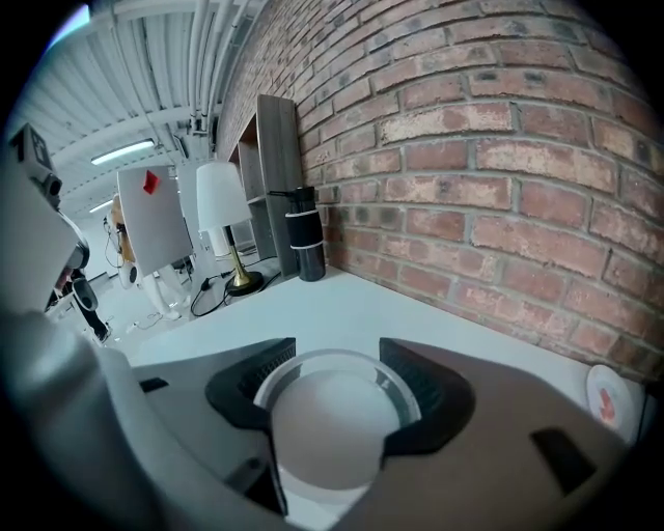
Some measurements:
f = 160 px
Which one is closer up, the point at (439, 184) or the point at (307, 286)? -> That's the point at (439, 184).
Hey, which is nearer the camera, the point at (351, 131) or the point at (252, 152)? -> That's the point at (351, 131).
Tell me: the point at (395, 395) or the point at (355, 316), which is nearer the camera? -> Closer: the point at (395, 395)
